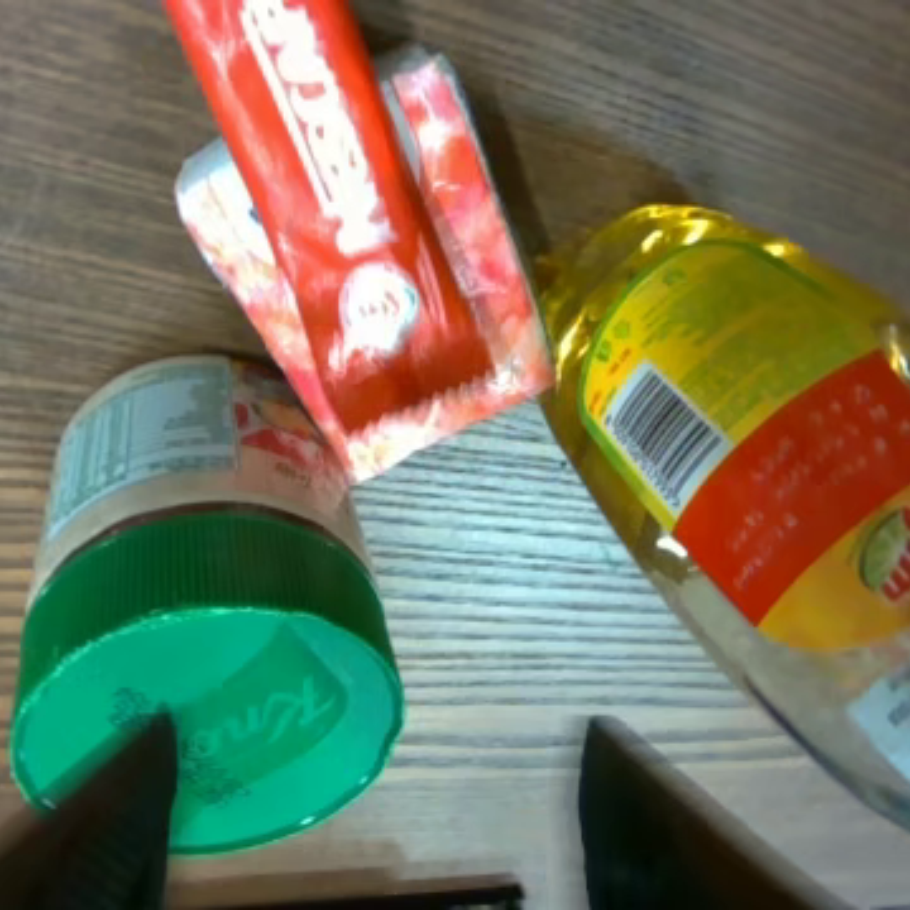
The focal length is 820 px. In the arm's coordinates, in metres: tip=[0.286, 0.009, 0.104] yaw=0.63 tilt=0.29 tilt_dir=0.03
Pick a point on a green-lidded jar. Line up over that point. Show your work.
Green-lidded jar: pixel (208, 610)
Where the gripper would land: (273, 387)
Gap right in the picture ≈ -0.017 m
Gap up in the picture ≈ -0.005 m
Picture right, in the arm's axes = (cos(yaw), sin(yaw)) = (cos(0.63), sin(0.63)) = (0.808, 0.589)
Picture up, in the arm's axes = (-sin(yaw), cos(yaw)) = (-0.589, 0.808)
Move = gap right · picture right + gap up · picture up = -0.017 · (0.808, 0.589) + (-0.005) · (-0.589, 0.808) = (-0.011, -0.014) m
New position = tip + move = (0.286, 0.009) + (-0.011, -0.014) = (0.275, -0.005) m
Length of the move = √((-0.011)² + (-0.014)²) = 0.018 m
Lined up already (within 0.02 m)? 0.018 < 0.02, so yes
